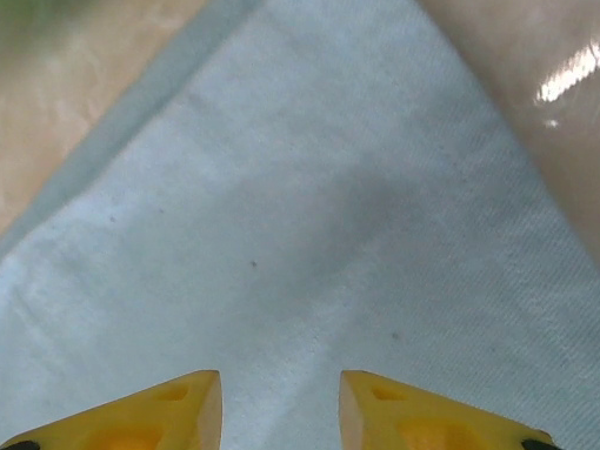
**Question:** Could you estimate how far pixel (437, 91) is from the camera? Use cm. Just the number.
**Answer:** 14.2

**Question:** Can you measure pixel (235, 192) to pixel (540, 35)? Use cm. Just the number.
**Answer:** 10.9

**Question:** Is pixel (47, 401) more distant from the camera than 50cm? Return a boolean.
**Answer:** False

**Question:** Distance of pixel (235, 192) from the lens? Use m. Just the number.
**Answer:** 0.175

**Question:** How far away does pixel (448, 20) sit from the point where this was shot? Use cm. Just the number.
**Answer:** 13.6

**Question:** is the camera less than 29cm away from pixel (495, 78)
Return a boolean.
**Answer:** True

